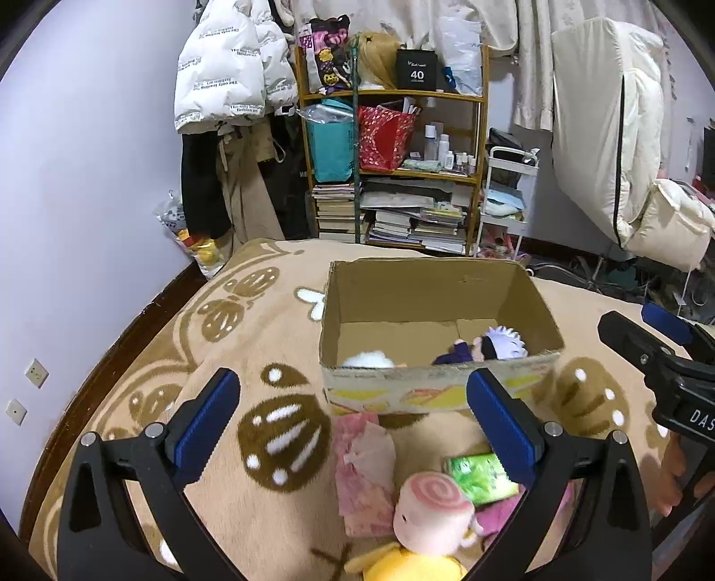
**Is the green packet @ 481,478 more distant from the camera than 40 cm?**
No.

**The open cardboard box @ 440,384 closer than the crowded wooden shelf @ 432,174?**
Yes.

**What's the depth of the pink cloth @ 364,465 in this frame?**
22.6 cm.

